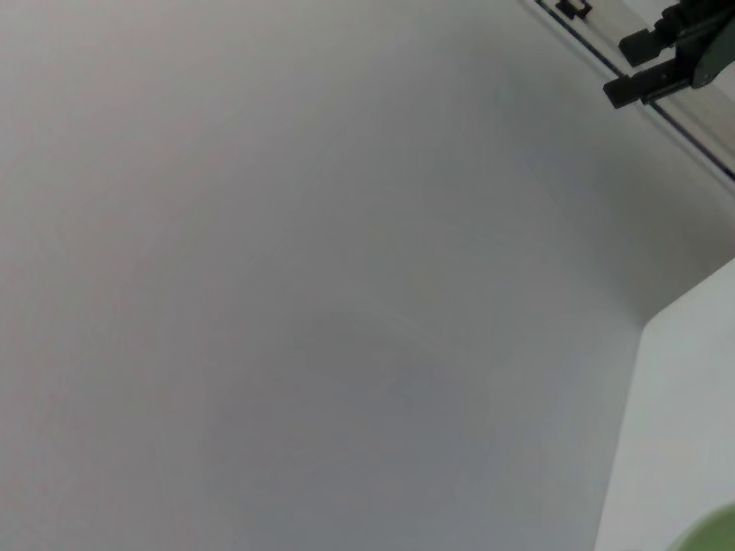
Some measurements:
Prompt: How far into the scene is the spot at pixel [681, 352], counting from the camera? Roughly is fine. Say it as you would aloud.
Response: Thirty-one inches.

Prompt: Could you estimate how far the spot at pixel [179, 356] is from the camera? Roughly is fine. Say it as you would aloud.
Response: Twenty inches.

Prompt: In this picture, how far from the camera is the spot at pixel [675, 488]? Roughly is fine. Say it as you would aloud.
Response: Twenty-four inches.

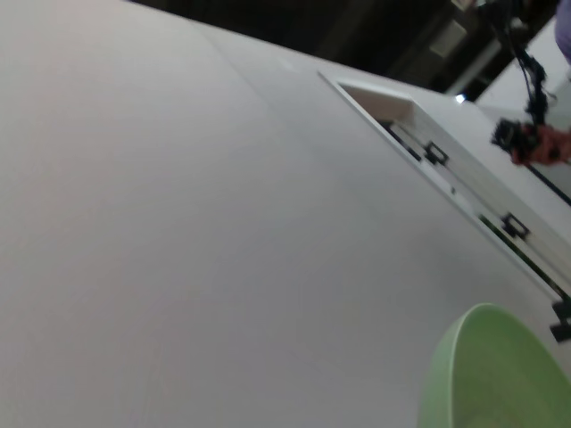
Prompt: How far into the scene is the spot at pixel [214, 164], counting from the camera? Roughly is fine. Say it as you would aloud.
Response: Thirty-five inches.

Prompt: Could you estimate how far the spot at pixel [107, 285] is from the camera? Roughly is fine. Say it as you would aloud.
Response: Twenty-two inches.

Prompt: In this picture, how far from the camera is the spot at pixel [58, 326]? Roughly is fine. Say it as you would aloud.
Response: Twenty inches.

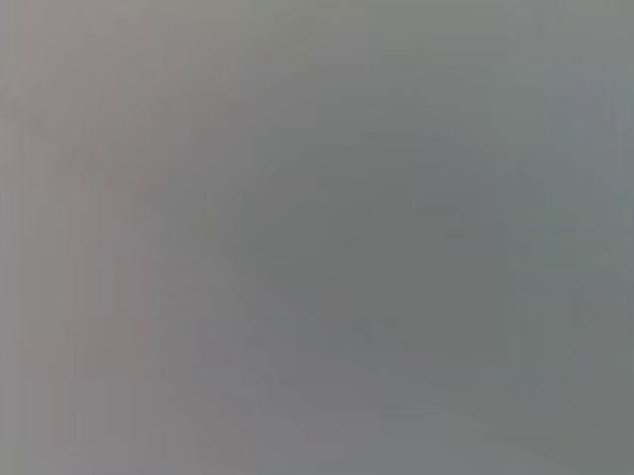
Prompt: How far into the scene is the spot at pixel [536, 131], counting from the camera? Roughly is fine. Say it as you would aloud.
Response: Fourteen inches.

Prompt: Could you estimate how far the spot at pixel [422, 202] is from the camera? Roughly is fine. Say it as you would aloud.
Response: Fourteen inches.

Prompt: In this picture, how far from the camera is the spot at pixel [623, 412]? Roughly is fine. Say it as you would aloud.
Response: Twelve inches.

